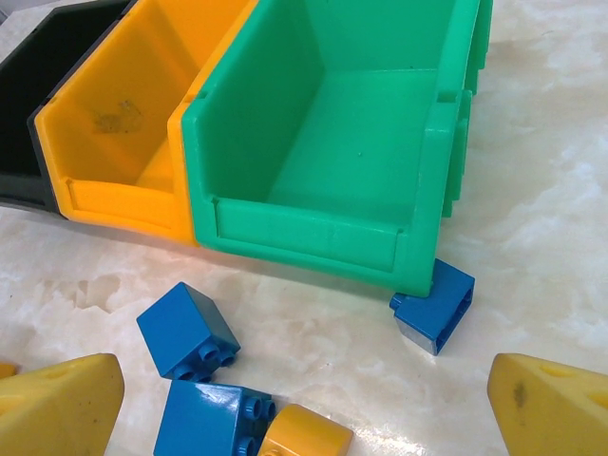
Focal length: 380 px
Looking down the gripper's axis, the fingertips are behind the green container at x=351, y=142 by 17.6 centimeters.
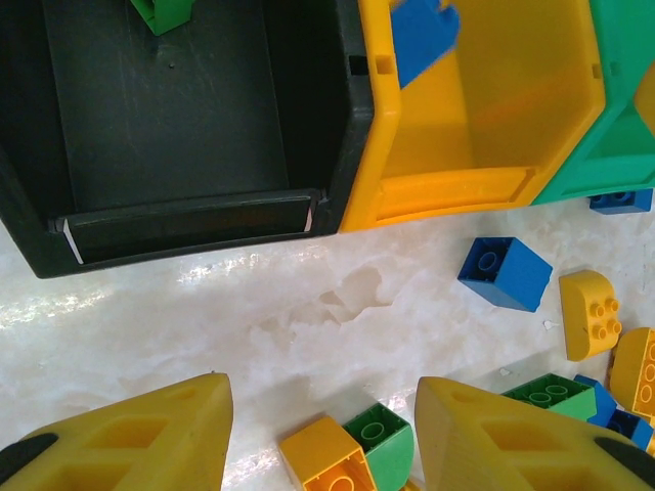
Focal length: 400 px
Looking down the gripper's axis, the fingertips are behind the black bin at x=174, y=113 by 12.8 centimeters.
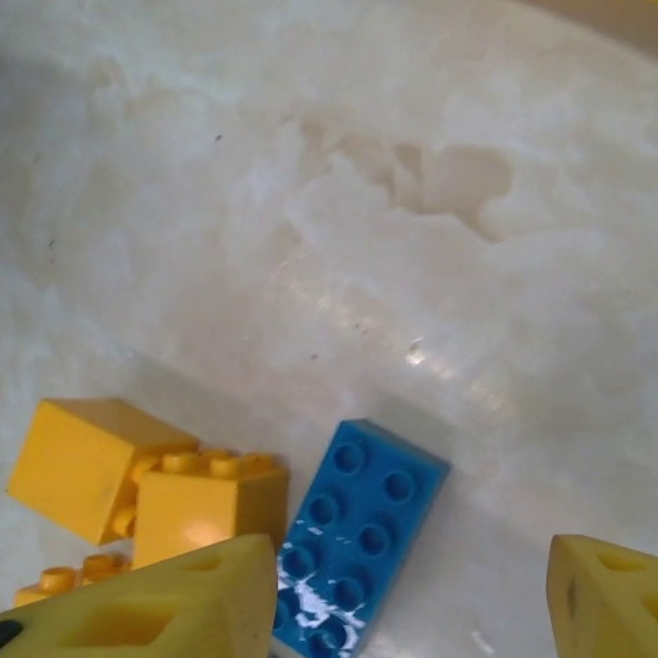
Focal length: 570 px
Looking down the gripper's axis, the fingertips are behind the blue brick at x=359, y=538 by 4.7 centimeters.
